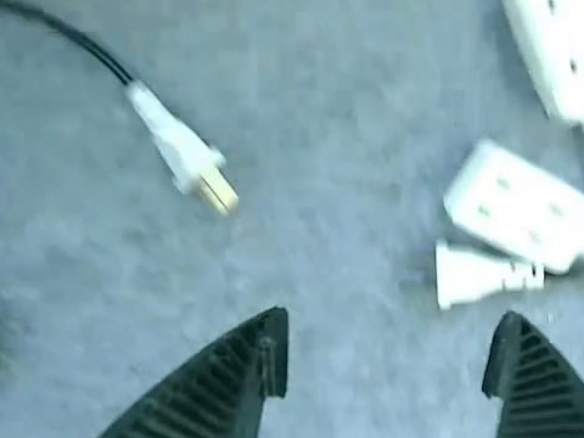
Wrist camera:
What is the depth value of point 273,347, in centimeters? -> 11.3 cm
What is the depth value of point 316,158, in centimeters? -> 21.0 cm
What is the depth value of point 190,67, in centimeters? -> 20.5 cm
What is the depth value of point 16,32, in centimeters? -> 20.8 cm
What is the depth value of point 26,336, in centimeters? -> 24.8 cm
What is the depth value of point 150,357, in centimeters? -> 24.7 cm
